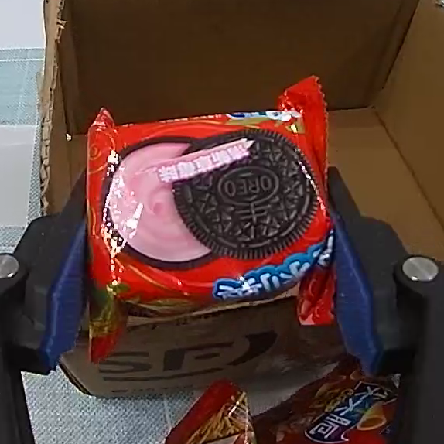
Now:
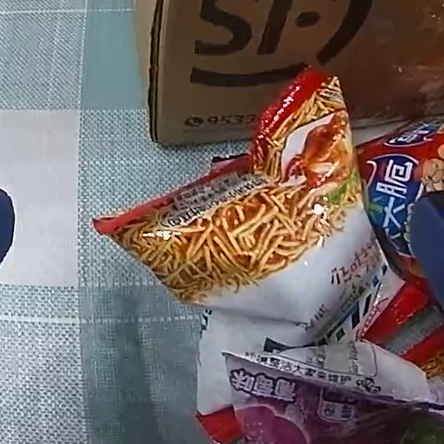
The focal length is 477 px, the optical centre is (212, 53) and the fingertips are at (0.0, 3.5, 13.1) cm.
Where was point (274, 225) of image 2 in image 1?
out of view
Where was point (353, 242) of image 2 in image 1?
out of view
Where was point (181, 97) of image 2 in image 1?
[99, 383]
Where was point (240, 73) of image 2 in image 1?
[150, 377]
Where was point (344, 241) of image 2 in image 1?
out of view
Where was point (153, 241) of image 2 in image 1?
out of view
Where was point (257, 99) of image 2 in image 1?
[173, 383]
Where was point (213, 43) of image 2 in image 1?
[115, 370]
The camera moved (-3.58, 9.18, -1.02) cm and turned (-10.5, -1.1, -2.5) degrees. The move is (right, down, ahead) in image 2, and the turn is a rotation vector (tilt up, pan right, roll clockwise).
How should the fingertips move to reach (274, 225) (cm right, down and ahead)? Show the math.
Same point in image 1: out of view, so can't triangulate
Estimated depth ≈ 13.6 cm
Right of the camera ≈ 1.9 cm
Down from the camera ≈ 5.2 cm
Offset = (right, down, depth) - fingertips = (1.9, 5.2, 13.6) - (0.0, 3.5, 13.1) = (1.9, 1.7, 0.5) cm
Between the fingers? maybe
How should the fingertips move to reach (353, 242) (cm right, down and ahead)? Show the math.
Same point in image 1: out of view, so can't triangulate
Estimated depth ≈ 13.9 cm
Right of the camera ≈ 4.5 cm
Down from the camera ≈ 6.1 cm
Offset = (right, down, depth) - fingertips = (4.5, 6.1, 13.9) - (0.0, 3.5, 13.1) = (4.5, 2.6, 0.8) cm
Between the fingers? no
